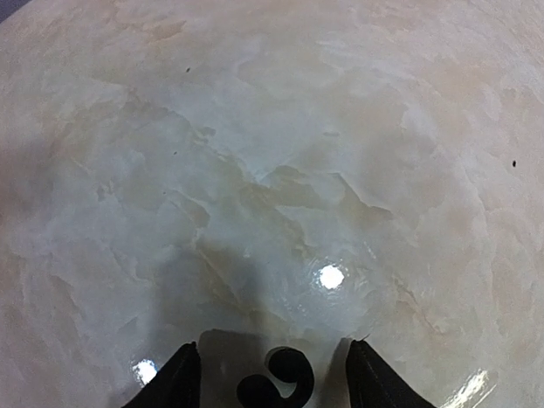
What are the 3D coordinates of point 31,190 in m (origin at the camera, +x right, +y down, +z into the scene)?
(-0.120, -0.007, 0.116)

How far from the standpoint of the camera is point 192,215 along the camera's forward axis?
112mm

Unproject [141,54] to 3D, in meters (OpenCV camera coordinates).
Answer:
(-0.071, -0.081, 0.138)

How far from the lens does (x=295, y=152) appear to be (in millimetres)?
119

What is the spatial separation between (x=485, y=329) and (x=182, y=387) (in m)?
0.120

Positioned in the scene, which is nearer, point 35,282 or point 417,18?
point 35,282

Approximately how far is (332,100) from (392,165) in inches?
1.56

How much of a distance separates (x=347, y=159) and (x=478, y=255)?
0.236ft

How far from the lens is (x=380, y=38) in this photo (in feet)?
0.459

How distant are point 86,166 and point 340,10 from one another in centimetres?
16.0

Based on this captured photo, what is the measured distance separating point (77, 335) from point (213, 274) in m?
0.066

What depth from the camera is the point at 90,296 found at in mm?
102

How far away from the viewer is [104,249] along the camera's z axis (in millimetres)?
108

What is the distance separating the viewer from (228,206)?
0.113 metres

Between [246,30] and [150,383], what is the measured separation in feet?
0.528

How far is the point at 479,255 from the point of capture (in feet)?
0.347

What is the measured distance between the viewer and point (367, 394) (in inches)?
2.84

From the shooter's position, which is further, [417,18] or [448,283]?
[417,18]

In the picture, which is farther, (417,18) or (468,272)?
(417,18)

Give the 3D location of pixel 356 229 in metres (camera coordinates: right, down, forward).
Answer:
(0.032, 0.010, 0.110)

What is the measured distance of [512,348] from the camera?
9.3 centimetres
